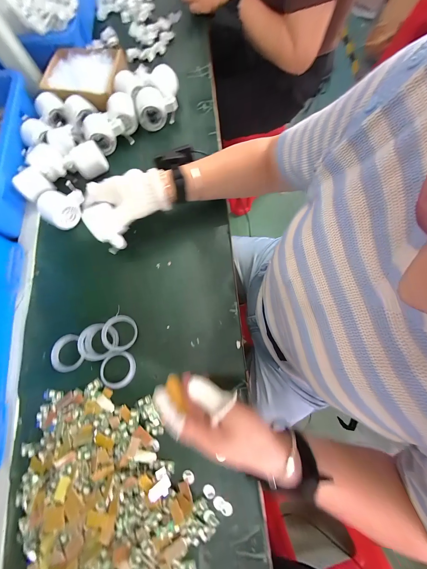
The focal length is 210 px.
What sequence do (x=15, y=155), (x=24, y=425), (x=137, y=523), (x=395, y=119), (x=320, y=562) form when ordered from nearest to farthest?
(x=395, y=119) → (x=137, y=523) → (x=24, y=425) → (x=15, y=155) → (x=320, y=562)

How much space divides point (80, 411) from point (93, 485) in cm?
10.6

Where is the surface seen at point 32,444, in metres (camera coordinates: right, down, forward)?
(-0.313, 0.276, 0.354)

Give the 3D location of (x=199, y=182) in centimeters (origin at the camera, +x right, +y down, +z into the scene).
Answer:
(-2.6, -17.7, 36.9)

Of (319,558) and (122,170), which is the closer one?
(122,170)

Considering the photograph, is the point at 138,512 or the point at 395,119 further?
the point at 138,512

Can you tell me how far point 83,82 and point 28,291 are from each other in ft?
1.72

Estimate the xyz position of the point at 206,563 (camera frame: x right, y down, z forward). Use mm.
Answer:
(-10, 405, 299)

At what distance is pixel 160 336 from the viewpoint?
38.5 centimetres

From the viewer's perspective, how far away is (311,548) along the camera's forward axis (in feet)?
2.00

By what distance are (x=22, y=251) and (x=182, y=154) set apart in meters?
0.38

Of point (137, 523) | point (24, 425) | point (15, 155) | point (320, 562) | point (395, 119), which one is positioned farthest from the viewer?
point (320, 562)

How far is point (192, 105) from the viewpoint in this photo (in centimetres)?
51.0

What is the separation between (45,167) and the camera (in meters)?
0.44

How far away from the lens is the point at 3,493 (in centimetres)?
49.7

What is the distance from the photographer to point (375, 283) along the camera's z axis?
207 mm

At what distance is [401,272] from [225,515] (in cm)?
40.2

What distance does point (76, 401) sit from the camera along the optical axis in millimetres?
356

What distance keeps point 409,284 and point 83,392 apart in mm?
477

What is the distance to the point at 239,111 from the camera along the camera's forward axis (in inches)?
28.97

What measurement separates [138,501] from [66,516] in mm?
109

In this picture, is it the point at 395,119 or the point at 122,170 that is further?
the point at 122,170

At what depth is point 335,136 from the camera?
0.23m
